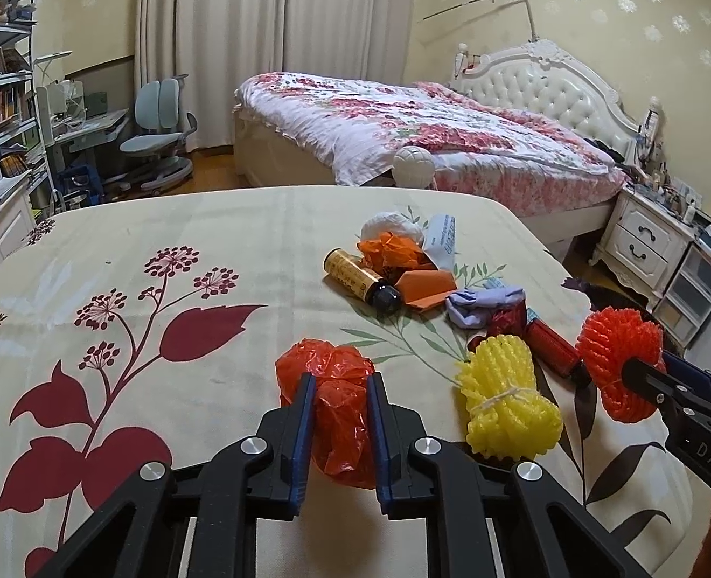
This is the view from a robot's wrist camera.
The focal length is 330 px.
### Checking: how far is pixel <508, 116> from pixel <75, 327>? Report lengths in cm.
231.9 centimeters

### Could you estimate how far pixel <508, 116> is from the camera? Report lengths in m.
1.791 meters

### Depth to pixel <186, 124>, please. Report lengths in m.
2.108 meters

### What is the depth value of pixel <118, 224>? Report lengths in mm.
344 millimeters

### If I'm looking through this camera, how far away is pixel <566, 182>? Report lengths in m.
1.065 meters

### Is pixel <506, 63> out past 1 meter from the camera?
Yes

